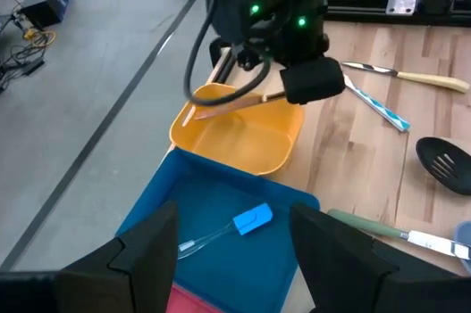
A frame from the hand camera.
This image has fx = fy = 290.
the shiny blade at pixel (440,244) depth	15 in
fingers-to-shiny blade at pixel (440,244) vertical offset, tool frame	Down: 7 in
L/R offset from the fingertips to the shiny blade at pixel (440,244)	Right: 11 in
